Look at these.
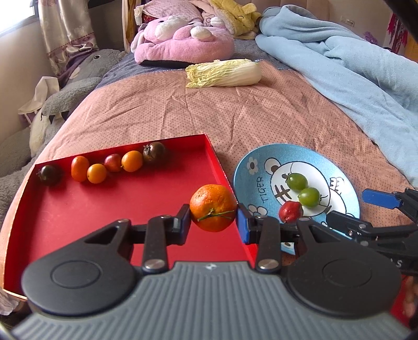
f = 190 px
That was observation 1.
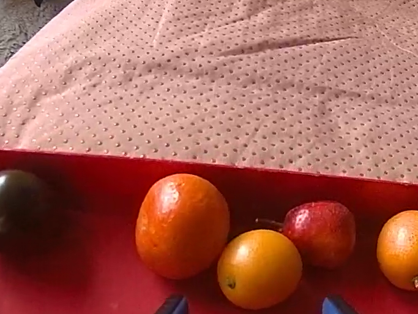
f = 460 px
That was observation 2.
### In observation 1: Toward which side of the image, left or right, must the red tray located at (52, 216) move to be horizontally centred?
Right.

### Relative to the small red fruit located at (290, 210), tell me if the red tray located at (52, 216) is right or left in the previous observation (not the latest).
Left.

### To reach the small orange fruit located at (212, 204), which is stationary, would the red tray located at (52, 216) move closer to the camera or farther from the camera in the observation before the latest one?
Closer.

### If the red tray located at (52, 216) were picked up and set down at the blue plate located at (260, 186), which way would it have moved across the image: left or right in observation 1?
Right.

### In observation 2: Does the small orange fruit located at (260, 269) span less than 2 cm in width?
Nope.

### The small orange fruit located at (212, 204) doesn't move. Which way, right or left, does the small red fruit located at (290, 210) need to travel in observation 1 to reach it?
Left.

